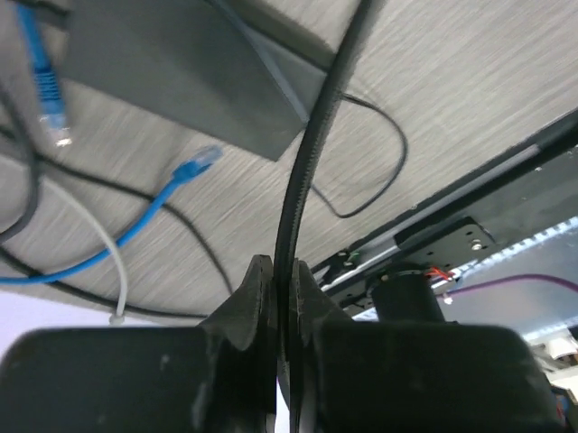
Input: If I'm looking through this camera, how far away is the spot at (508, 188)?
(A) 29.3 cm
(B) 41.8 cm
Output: (A) 29.3 cm
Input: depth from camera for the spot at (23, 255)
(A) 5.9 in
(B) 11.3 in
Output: (B) 11.3 in
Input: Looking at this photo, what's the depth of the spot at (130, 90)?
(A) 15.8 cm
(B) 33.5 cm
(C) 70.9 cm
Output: (A) 15.8 cm
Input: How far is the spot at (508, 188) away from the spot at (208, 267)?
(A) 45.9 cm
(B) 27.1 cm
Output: (B) 27.1 cm
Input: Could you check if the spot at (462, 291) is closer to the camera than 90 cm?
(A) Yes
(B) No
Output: (A) Yes
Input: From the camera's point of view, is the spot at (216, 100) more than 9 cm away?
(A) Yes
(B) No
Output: (A) Yes
